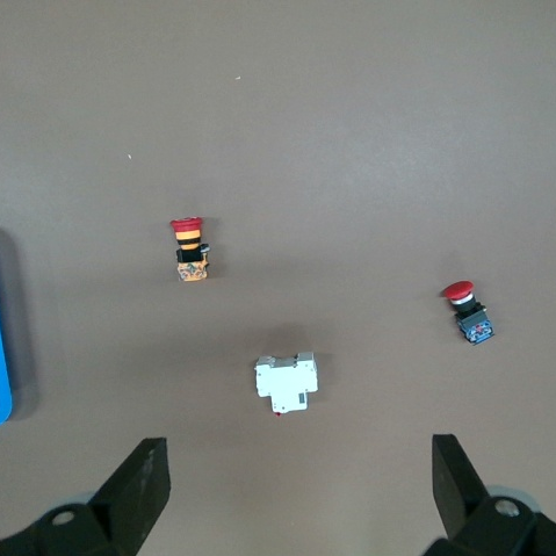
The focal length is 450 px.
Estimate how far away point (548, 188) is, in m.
0.58
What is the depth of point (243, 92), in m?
0.55
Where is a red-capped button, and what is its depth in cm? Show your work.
Position in the image: (460, 289)
Edge pixels: (444, 295), (472, 286)
Apparent size = √((472 - 444)² + (295 - 286)²) = 29 px
Actual size ≈ 3.8 cm
Distance = focal length · actual size / apparent size = 450 · 3.8 / 29 = 59.0 cm
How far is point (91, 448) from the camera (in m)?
0.62
